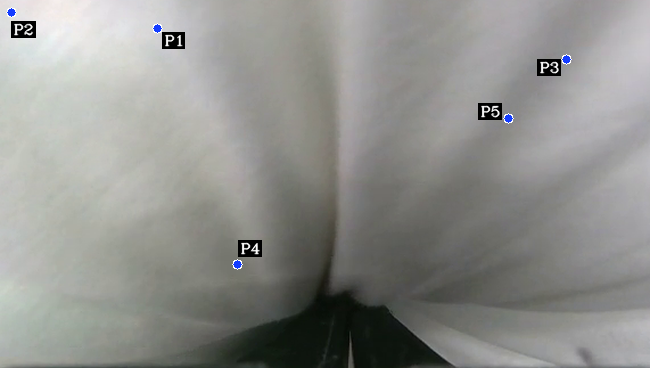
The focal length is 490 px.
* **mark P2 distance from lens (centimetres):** 10
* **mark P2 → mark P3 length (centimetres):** 11
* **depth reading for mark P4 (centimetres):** 11
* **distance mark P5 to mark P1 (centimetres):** 7
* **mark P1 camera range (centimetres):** 9
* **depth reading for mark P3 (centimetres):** 10
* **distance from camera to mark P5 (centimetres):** 10
